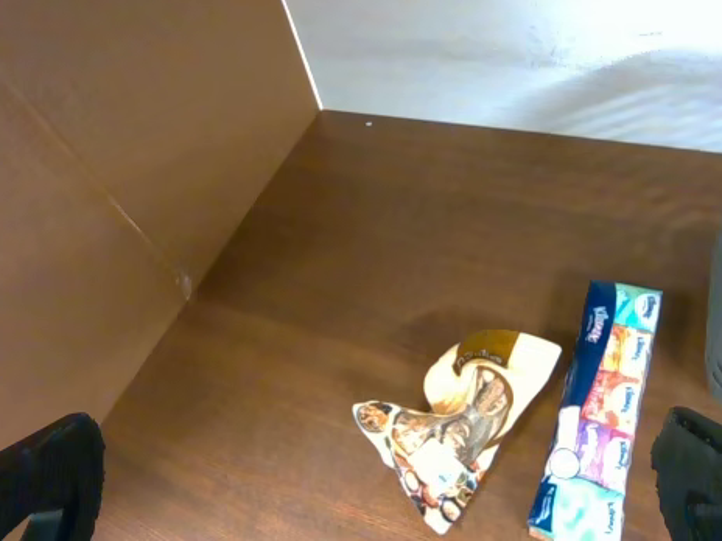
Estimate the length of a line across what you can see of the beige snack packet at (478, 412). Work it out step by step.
Actual span ≈ 19.7 cm
Edge pixels: (396, 471), (556, 358)
Span in pixels = sqrt((556 - 396)^2 + (471 - 358)^2) = 196 px
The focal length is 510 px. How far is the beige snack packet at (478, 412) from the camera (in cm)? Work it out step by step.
Depth = focal length * actual span / span in pixels = 510 * 19.7 / 196 = 51.3 cm
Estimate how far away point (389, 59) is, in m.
0.790
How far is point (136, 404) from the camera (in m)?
0.629
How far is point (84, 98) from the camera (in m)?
0.525
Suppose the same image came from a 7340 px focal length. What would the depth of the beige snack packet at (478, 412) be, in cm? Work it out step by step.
Depth = focal length * actual span / span in pixels = 7340 * 19.7 / 196 = 737.7 cm
